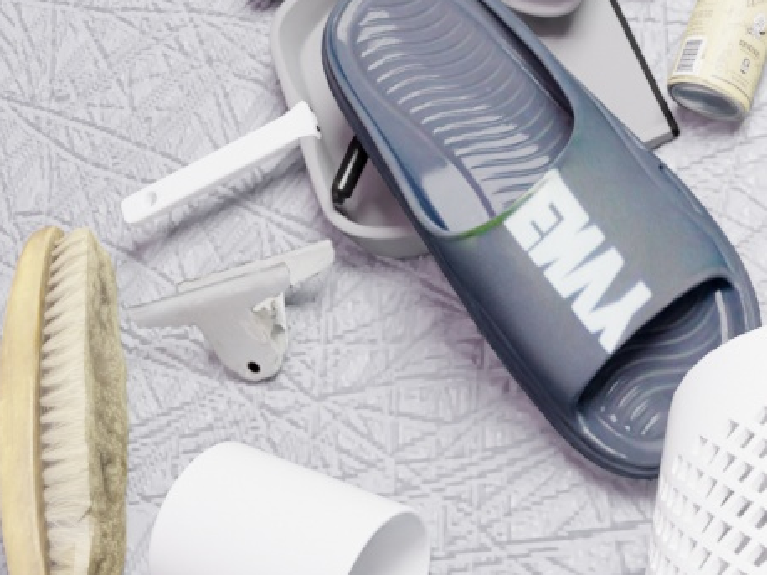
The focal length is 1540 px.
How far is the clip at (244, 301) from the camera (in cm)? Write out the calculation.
Edges: (127, 317), (335, 254)
True span: about 10.1 cm
Apparent span = sqrt((335 - 127)^2 + (317 - 254)^2) = 217 px
Distance from the camera = focal length * true span / apparent span = 1540 * 10.1 / 217 = 71.7 cm
